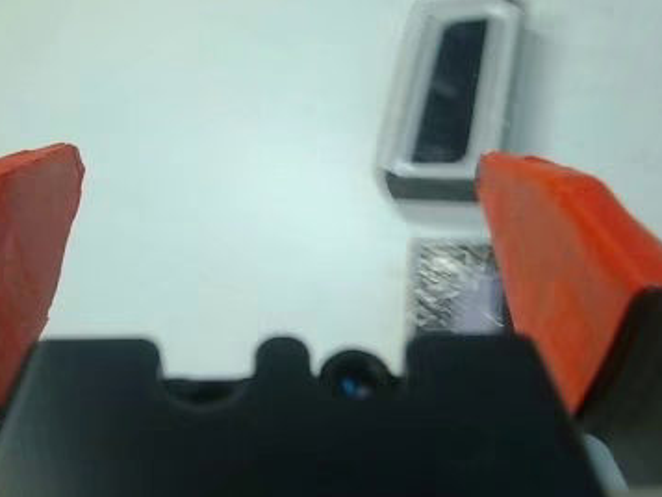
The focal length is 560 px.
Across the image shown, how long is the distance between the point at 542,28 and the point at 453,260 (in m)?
0.15

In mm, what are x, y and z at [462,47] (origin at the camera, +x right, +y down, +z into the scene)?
(67, -102, 285)

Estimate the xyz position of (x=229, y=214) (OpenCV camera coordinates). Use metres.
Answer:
(-0.061, -0.020, 0.326)

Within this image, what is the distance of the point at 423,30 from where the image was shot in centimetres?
30.1

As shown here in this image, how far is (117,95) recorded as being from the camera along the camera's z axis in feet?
1.42

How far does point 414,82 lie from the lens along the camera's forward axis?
0.28 metres

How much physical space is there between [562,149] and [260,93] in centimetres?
19.4

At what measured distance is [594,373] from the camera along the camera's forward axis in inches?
3.39

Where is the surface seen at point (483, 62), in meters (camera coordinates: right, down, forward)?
(0.074, -0.091, 0.276)

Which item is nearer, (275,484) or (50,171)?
(275,484)

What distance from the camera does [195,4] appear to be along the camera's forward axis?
45.8 centimetres

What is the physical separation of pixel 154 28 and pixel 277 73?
0.542ft

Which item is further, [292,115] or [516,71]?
[292,115]

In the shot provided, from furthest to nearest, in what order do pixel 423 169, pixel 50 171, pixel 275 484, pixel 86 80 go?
pixel 86 80, pixel 423 169, pixel 50 171, pixel 275 484

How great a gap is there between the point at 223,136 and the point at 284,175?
65mm

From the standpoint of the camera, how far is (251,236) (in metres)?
0.31

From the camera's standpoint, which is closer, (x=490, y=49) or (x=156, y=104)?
(x=490, y=49)

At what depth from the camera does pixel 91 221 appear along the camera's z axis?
369 millimetres

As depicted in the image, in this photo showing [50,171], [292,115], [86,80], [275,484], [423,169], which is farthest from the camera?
[86,80]

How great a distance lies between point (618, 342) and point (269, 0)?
40.6cm

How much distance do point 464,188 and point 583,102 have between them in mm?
79

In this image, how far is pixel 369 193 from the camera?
11.67 inches

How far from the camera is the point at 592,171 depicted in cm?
25.8
